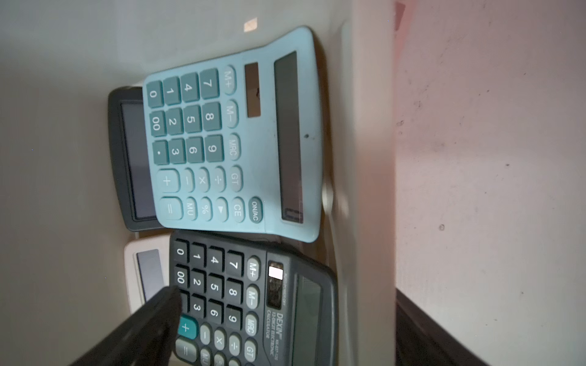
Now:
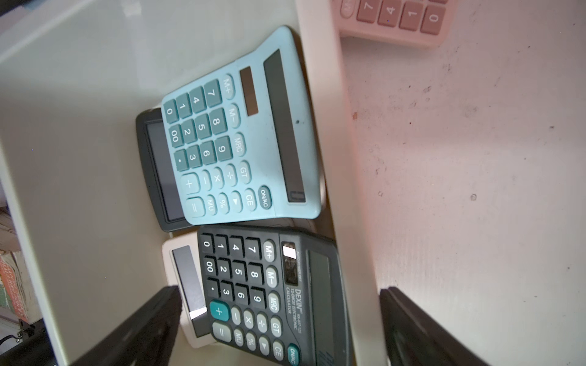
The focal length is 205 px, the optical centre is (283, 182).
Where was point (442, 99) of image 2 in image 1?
[413, 134]
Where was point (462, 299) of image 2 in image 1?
hidden
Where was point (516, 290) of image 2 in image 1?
[479, 314]
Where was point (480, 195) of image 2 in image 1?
[447, 226]
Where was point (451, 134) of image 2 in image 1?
[422, 167]
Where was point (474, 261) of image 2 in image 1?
[443, 288]
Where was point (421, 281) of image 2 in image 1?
hidden
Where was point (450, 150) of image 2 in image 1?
[421, 182]
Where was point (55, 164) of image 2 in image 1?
out of view
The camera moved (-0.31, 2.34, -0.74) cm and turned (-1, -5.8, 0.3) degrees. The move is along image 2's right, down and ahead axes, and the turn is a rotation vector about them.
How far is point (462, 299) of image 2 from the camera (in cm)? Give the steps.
Match in image 1: hidden, so can't triangulate
Depth by eye: about 20.2 cm
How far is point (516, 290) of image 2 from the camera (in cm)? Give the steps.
Match in image 1: (479, 314)
Lens distortion: small, but non-square pixels can throw off triangulation
Depth by eye: about 18.9 cm
